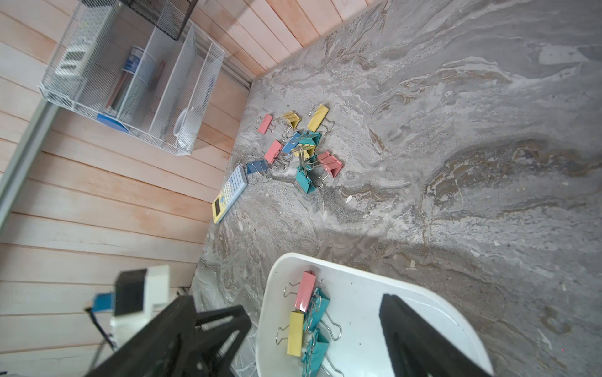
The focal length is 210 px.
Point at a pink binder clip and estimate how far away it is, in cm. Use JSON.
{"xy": [331, 164], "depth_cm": 37.1}
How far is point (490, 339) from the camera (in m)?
0.191
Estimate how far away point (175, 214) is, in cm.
69.4
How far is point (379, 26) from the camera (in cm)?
40.1
